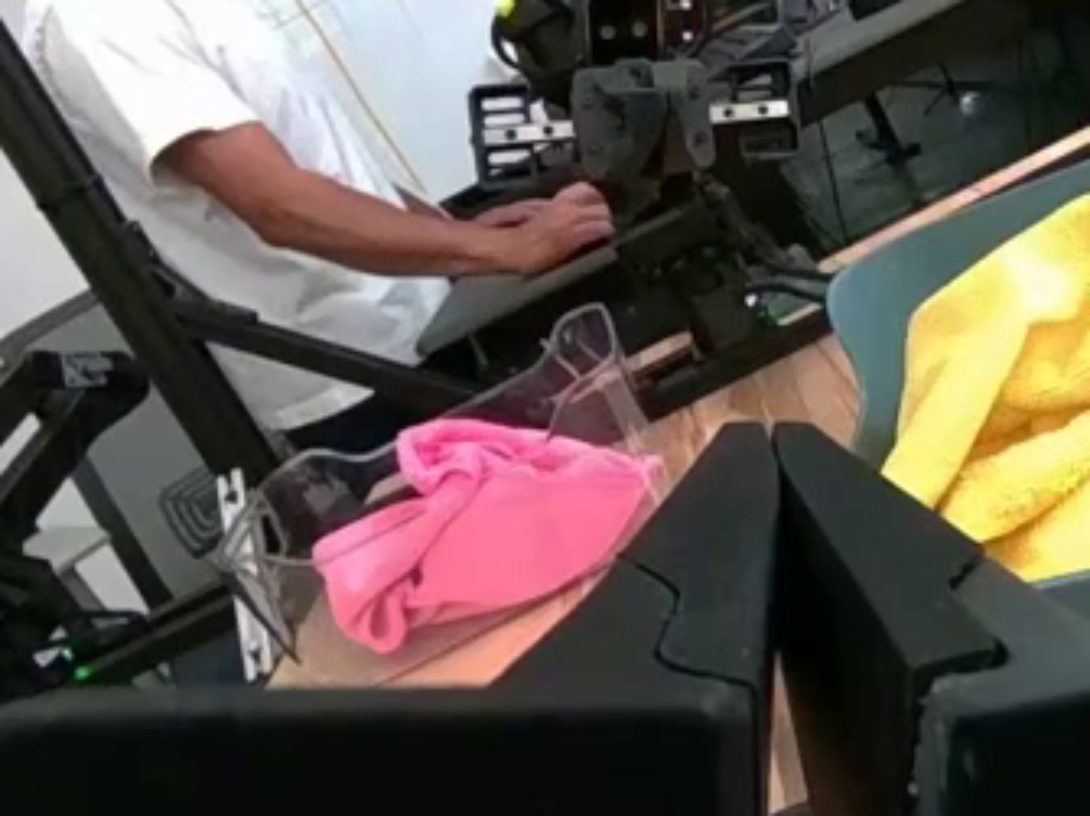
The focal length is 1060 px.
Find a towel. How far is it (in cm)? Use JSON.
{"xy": [518, 515], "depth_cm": 58.4}
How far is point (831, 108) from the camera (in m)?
1.12
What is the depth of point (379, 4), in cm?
338.9
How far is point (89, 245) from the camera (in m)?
0.72
